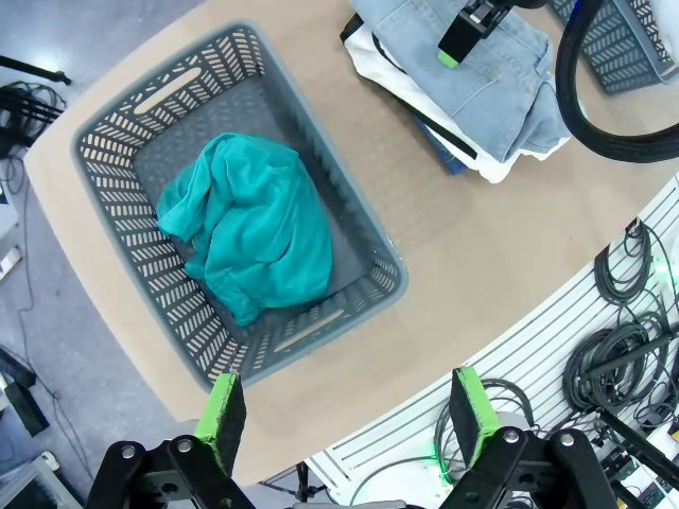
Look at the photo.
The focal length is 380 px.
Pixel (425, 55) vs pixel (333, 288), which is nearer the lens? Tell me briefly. Measured from the camera, the closer of pixel (425, 55) and pixel (333, 288) is pixel (425, 55).
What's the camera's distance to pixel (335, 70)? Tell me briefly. The depth of pixel (335, 70) is 0.435m.
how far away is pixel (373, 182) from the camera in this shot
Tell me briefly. Pixel (373, 182) is at a depth of 0.452m.
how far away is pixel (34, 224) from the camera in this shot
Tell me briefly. Pixel (34, 224) has a depth from the camera of 1.253m.
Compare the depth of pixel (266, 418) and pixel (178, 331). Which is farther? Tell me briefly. Between pixel (178, 331) and pixel (266, 418), the one that lies farther from the camera is pixel (266, 418).
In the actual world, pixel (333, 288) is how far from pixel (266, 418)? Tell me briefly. In the real scene, pixel (333, 288) and pixel (266, 418) are separated by 0.201m, point to point.
